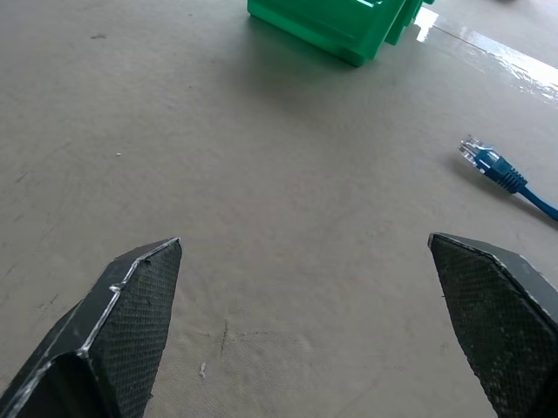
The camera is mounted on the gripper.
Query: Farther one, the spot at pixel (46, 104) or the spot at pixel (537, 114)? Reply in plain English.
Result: In terms of distance to the camera, between the spot at pixel (46, 104) and the spot at pixel (537, 114) the larger belongs to the spot at pixel (537, 114).
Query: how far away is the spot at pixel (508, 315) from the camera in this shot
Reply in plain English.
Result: Measured from the camera, the spot at pixel (508, 315) is 0.067 meters away.
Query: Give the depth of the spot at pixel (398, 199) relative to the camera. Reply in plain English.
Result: The distance between the lens and the spot at pixel (398, 199) is 0.178 meters.
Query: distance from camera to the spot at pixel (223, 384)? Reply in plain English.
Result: The photo places the spot at pixel (223, 384) at a depth of 0.120 meters.
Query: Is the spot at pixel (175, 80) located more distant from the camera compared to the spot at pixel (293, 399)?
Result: Yes
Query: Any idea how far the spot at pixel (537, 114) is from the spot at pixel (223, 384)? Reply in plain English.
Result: The direct distance between the spot at pixel (537, 114) and the spot at pixel (223, 384) works out to 0.272 meters.
